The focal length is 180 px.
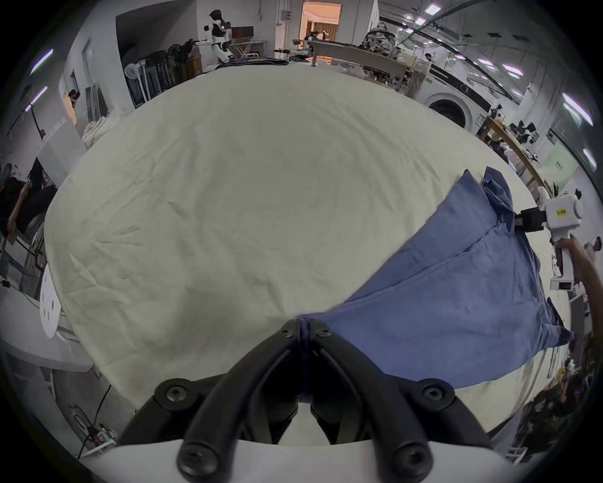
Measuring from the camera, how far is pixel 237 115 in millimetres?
242

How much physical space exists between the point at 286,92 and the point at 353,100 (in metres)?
0.164

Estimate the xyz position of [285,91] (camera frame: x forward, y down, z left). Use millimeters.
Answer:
(313, -344, 38)

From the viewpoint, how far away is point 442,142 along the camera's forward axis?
320mm

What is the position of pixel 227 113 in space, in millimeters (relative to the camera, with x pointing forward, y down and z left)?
(245, -227, 131)

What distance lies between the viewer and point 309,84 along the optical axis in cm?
36.7

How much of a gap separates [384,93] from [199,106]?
2.076 ft

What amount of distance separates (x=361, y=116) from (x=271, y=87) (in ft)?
0.762

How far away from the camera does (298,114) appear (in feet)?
0.842

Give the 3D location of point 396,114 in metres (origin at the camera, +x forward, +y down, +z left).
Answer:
(0.348, -0.336, -0.249)

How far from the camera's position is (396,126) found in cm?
29.8

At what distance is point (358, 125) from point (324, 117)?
0.203 feet

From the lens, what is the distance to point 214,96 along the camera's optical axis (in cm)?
29.1

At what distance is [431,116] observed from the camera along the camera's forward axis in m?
0.464

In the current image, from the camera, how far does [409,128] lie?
1.020ft

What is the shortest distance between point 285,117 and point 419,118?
45.4 cm

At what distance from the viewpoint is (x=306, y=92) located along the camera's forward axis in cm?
32.2
